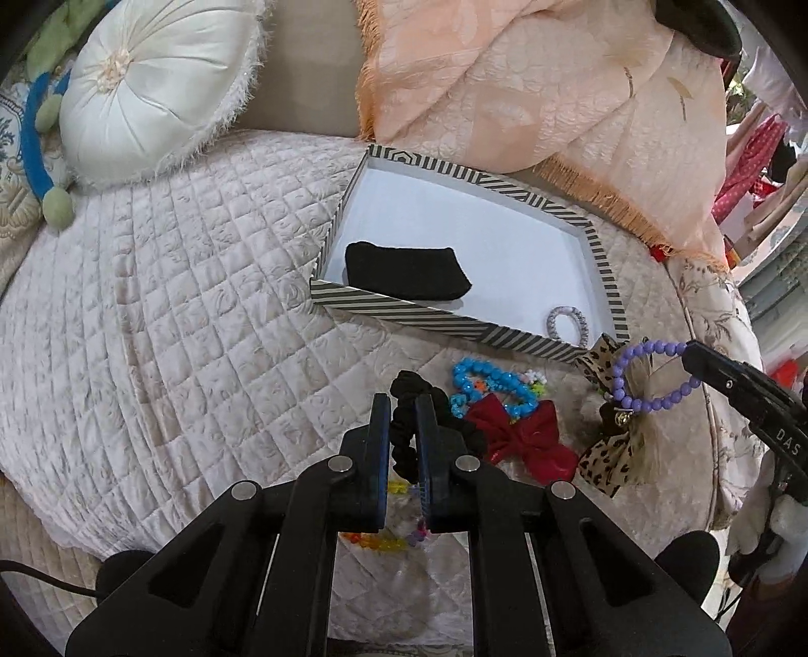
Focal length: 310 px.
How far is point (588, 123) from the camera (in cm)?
31.8
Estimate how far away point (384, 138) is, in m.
0.40
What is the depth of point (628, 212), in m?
0.44
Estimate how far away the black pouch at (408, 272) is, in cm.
27.2
